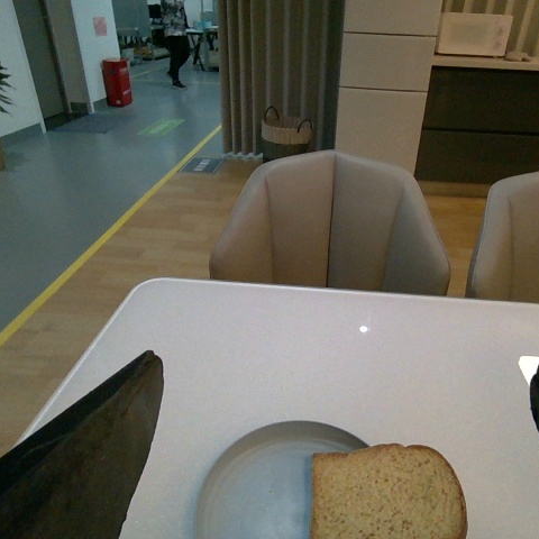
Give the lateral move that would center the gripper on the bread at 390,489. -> 7.2 cm to the right, more or less.
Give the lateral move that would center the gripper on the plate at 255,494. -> 5.7 cm to the left, more or less.
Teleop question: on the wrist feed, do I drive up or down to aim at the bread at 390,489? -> The answer is down.
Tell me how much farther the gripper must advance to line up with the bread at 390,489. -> Still 18.3 cm.
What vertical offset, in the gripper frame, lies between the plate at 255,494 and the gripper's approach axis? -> 34.8 cm down.
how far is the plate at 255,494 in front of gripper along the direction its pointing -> 20.3 cm more.
